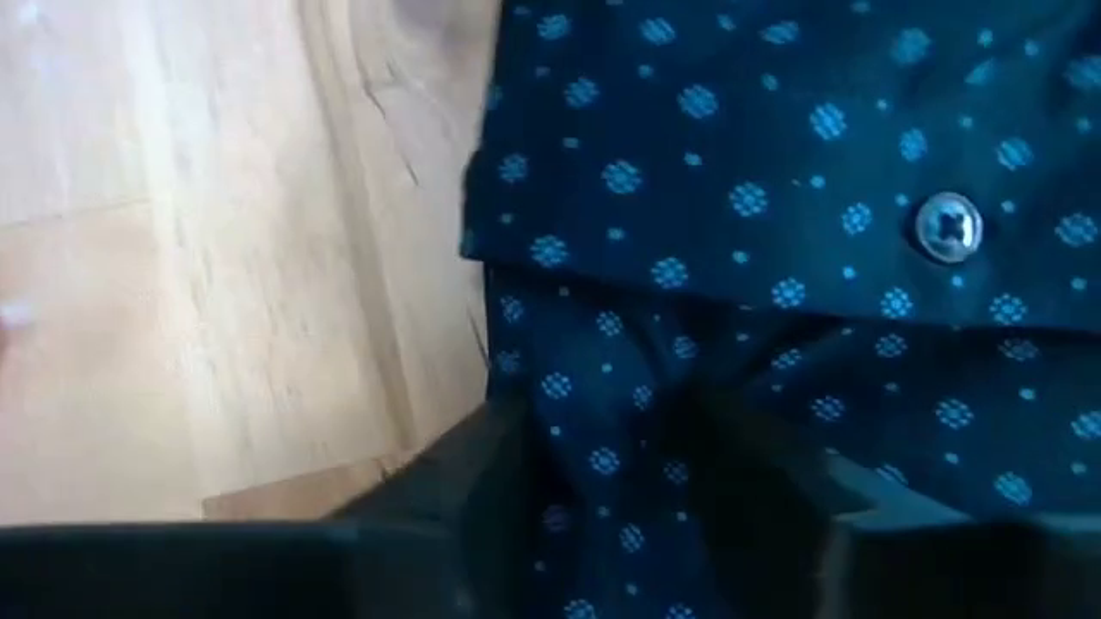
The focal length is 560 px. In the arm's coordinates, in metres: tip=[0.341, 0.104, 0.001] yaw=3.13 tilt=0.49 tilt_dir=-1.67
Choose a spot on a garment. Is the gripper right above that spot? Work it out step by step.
Garment: pixel (728, 138)
Where the gripper would land: (611, 406)
Error right in the image ≈ 0.019 m
Error up in the image ≈ 0.048 m
Image right, in the arm's axes = (cos(yaw), sin(yaw)) = (cos(3.13), sin(3.13)) = (-1.000, 0.012)
Image up, in the arm's axes = (-sin(yaw), cos(yaw)) = (-0.012, -1.000)
Move = error right × image right + error up × image up = 0.019 × (-1.000, 0.012) + 0.048 × (-0.012, -1.000) = (-0.020, -0.048) m
Target = tip + move = (0.341, 0.104) + (-0.020, -0.048) = (0.321, 0.056) m
Distance to move = √((-0.020)² + (-0.048)²) = 0.052 m
Lined up (within 0.02 m)? 0.052 ≥ 0.02, so no
